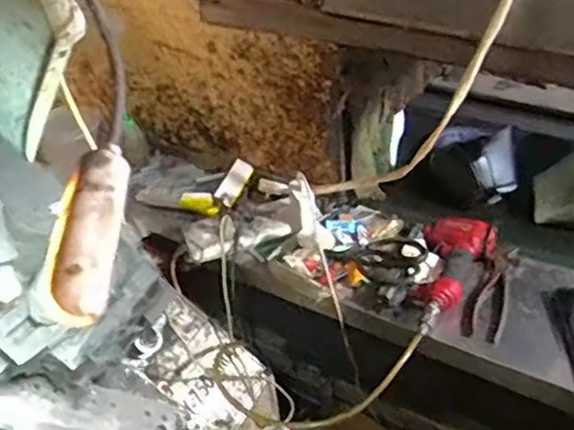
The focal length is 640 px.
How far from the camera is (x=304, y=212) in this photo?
108.5 cm

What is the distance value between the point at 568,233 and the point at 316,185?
1.494 feet

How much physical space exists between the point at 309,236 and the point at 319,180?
0.138 m

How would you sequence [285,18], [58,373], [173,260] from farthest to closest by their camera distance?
[173,260]
[285,18]
[58,373]

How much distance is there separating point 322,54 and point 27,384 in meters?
0.712

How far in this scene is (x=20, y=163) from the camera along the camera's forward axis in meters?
0.514

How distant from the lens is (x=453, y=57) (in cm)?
92.9

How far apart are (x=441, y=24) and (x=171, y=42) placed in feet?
1.610

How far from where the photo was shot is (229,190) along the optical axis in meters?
1.203

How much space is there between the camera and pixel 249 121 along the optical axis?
3.908 feet

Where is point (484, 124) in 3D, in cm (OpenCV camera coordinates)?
(43.1, -19.9, 140.1)

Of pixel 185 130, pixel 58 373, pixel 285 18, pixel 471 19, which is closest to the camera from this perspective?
pixel 58 373

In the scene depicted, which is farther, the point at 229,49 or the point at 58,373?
the point at 229,49

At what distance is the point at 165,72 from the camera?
121.7cm

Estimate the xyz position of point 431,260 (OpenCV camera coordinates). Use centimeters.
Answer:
(23.2, 7.3, 103.0)

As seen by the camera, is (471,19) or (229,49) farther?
(229,49)

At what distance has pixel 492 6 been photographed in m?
0.853

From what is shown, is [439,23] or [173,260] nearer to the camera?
[439,23]

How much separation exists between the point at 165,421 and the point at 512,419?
3.164ft

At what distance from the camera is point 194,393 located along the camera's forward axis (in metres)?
1.052

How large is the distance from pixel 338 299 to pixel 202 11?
1.748 feet

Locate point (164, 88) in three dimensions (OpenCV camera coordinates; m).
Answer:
(-0.238, -0.247, 1.257)

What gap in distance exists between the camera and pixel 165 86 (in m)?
1.250
